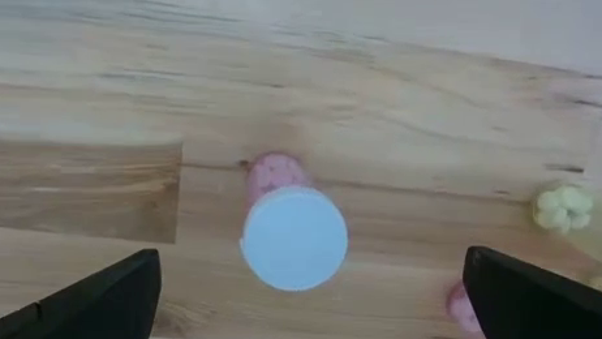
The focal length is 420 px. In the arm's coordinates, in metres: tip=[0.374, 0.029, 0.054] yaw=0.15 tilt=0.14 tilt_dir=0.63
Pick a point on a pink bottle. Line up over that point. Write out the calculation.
Pink bottle: pixel (293, 227)
Spot straight below the gripper: (312, 267)
Gap right in the picture ≈ -0.005 m
Gap up in the picture ≈ 0.013 m
Picture right, in the arm's axes = (cos(yaw), sin(yaw)) = (cos(0.15), sin(0.15)) = (0.989, 0.149)
Picture up, in the arm's axes = (-sin(yaw), cos(yaw)) = (-0.149, 0.989)
Move = gap right × picture right + gap up × picture up = -0.005 × (0.989, 0.149) + 0.013 × (-0.149, 0.989) = (-0.007, 0.012) m
Goal = tip + move = (0.374, 0.029) + (-0.007, 0.012) = (0.367, 0.041) m
Length of the move = √((-0.007)² + 0.012²) = 0.014 m
Lined up to begin with (within 0.02 m)? 0.014 < 0.02, so yes
